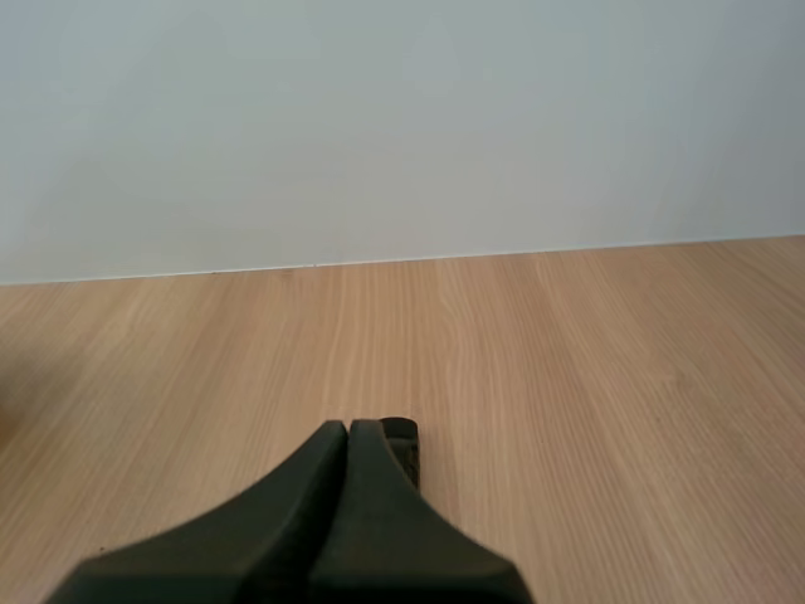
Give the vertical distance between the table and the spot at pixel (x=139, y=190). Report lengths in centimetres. 8.2 cm
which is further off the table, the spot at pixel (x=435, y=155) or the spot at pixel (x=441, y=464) the spot at pixel (x=435, y=155)
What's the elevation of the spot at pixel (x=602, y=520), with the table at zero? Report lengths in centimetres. 0.0 cm
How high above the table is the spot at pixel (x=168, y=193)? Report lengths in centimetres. 7.8 cm
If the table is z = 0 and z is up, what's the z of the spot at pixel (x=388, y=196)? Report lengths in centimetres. 6.1 cm
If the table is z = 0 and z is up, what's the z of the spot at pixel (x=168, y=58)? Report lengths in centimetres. 17.6 cm
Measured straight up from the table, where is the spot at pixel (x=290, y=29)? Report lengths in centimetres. 18.6 cm
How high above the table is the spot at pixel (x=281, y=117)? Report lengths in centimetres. 13.0 cm
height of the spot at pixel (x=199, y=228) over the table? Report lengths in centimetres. 4.5 cm
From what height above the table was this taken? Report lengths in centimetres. 22.0 cm
